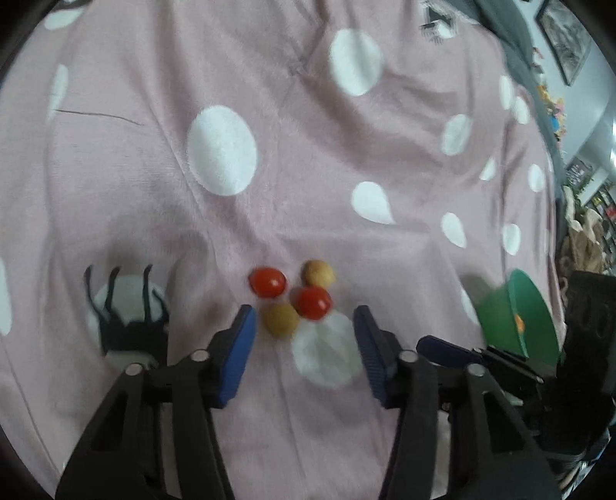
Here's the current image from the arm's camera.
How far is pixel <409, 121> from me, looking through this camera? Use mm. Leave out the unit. 234
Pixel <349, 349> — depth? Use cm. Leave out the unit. 20
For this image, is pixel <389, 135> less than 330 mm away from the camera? Yes.
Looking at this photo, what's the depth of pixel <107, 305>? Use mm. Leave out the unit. 110
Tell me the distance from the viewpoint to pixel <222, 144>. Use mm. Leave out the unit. 160
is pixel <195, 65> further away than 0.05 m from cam Yes.
